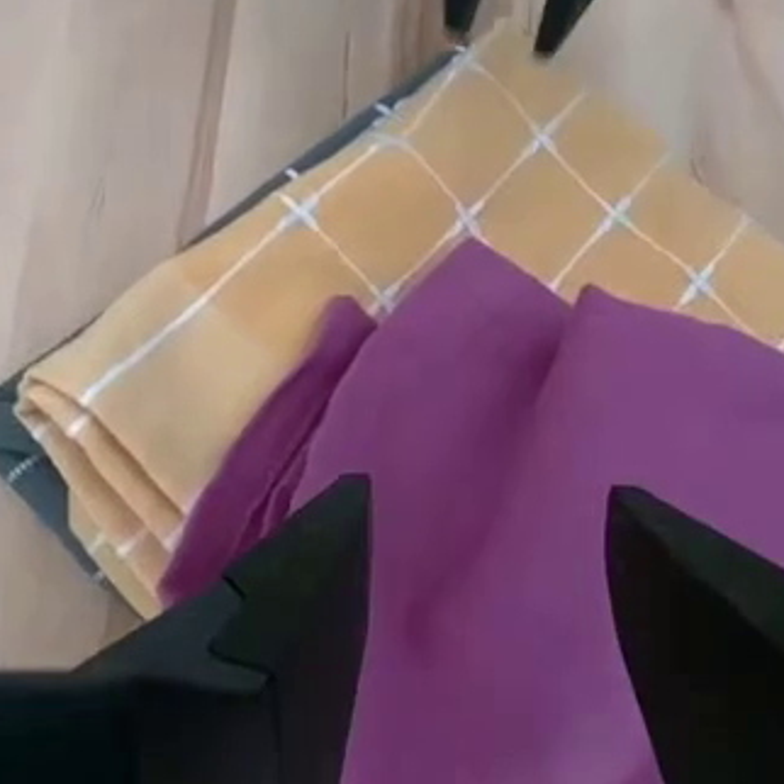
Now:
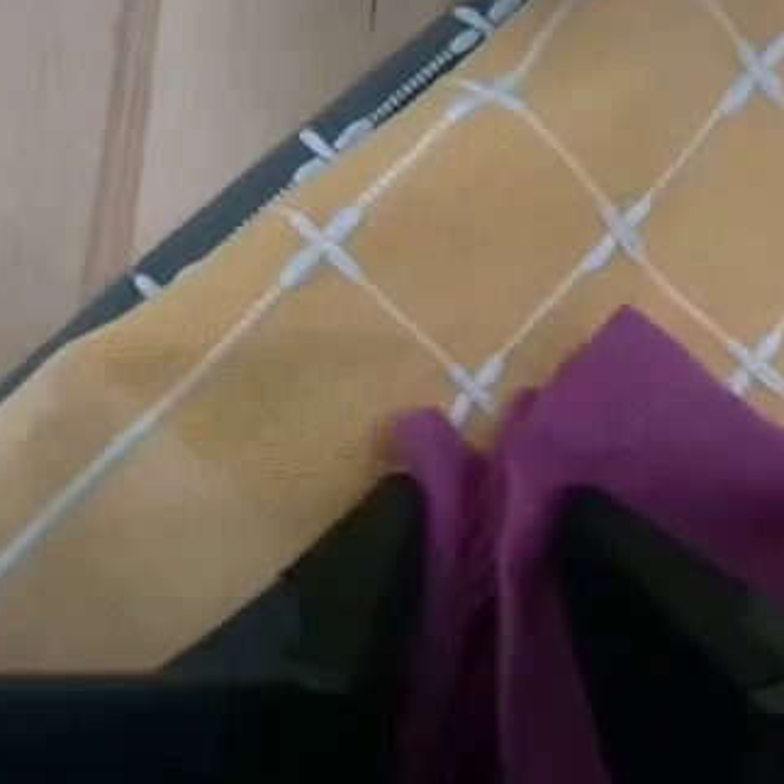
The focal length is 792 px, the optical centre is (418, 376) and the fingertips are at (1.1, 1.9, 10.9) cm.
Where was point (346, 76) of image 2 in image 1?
[312, 142]
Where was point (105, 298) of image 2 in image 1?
[188, 244]
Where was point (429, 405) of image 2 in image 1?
[348, 294]
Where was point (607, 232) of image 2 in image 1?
[458, 219]
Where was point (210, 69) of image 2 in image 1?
[240, 141]
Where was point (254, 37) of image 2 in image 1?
[263, 125]
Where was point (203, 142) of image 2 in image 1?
[237, 179]
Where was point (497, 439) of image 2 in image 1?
[388, 318]
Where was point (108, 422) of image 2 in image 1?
[185, 298]
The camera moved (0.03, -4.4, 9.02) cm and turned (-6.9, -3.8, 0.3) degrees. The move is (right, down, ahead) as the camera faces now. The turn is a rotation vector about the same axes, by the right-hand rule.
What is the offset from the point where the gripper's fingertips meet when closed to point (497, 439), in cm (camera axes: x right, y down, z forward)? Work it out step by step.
Match in image 1: (388, 318)
Lens distortion: small
Without the rotation = (388, 318) rotated by (6.9, 3.8, -0.3) degrees = (440, 221)
Shift in y = 221 - 439 = -218 px
Pixels from centre = 221 - 376 = -155 px
Depth = (focal length · move down - pixels from centre · move ahead) / shift = (792 · (-4.4) - (-155) · 9.02) / (-218) = (-3484.8 - (-1398.1)) / (-218) = -2086.7 / (-218) = 9.6 cm
Right of the camera = (x - centre x) · depth / focal length = (497 - 418) · 9.6 / 792 = 1.0 cm
Down from the camera = (y - centre y) · depth / focal length = (439 - 376) · 9.6 / 792 = 0.8 cm
From the fingertips = (right, down, depth) - fingertips = (1.0, 0.8, 9.6) - (1.1, 1.9, 10.9) = (-0.1, -1.1, -1.3) cm
Would the fingertips close on that exact spot? maybe
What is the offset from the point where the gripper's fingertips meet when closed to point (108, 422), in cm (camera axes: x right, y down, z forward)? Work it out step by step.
Match in image 1: (185, 298)
Lens distortion: small
Without the rotation = (185, 298) rotated by (6.9, 3.8, -0.3) degrees = (237, 203)
Shift in y = 203 - 422 = -219 px
Pixels from centre = 203 - 376 = -173 px
Depth = (focal length · move down - pixels from centre · move ahead) / shift = (792 · (-4.4) - (-173) · 9.02) / (-219) = (-3484.8 - (-1560.46)) / (-219) = -1924.34 / (-219) = 8.8 cm
Right of the camera = (x - centre x) · depth / focal length = (108 - 418) · 8.8 / 792 = -3.4 cm
Down from the camera = (y - centre y) · depth / focal length = (422 - 376) · 8.8 / 792 = 0.5 cm
From the fingertips = (right, down, depth) - fingertips = (-3.4, 0.5, 8.8) - (1.1, 1.9, 10.9) = (-4.5, -1.4, -2.1) cm
Would the fingertips close on that exact spot? no
